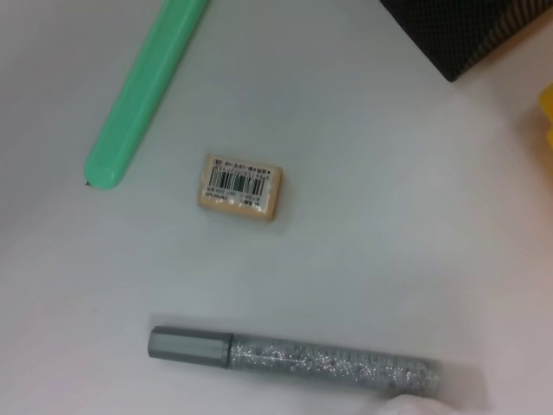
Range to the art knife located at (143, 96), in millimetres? about 227 mm
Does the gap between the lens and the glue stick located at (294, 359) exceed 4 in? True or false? true
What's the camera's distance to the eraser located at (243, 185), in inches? about 8.4 in
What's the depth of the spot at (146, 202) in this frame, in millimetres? about 226 mm
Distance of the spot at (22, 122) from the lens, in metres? about 0.235 m
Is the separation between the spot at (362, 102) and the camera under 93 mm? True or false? false
